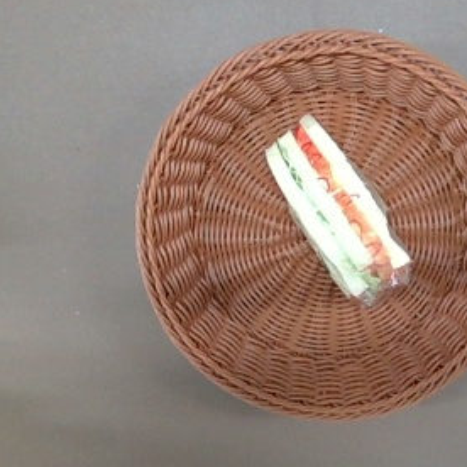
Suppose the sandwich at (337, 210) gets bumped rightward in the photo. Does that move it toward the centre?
no
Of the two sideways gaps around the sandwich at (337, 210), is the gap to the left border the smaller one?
no
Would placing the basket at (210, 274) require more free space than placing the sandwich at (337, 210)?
yes
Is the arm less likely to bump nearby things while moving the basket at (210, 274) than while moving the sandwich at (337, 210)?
no
